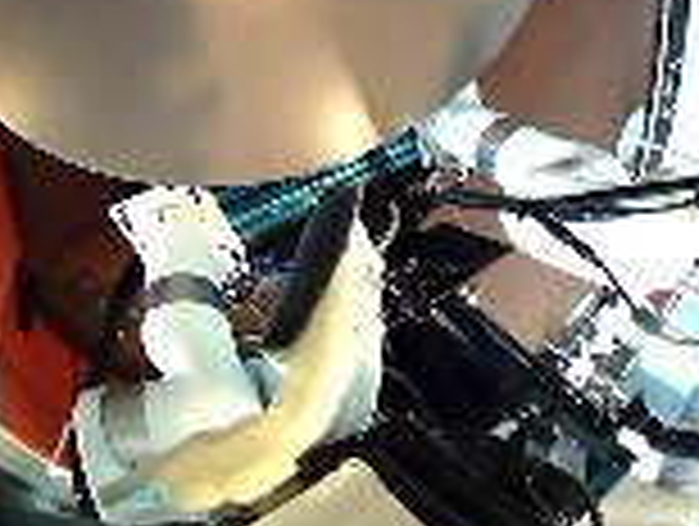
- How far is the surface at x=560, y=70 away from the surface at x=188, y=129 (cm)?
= 191.2
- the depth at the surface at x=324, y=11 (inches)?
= 11.2
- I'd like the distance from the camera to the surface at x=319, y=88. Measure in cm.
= 34.3
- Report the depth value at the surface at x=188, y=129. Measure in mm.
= 329
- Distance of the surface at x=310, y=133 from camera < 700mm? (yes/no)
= yes
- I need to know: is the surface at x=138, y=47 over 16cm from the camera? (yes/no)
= yes
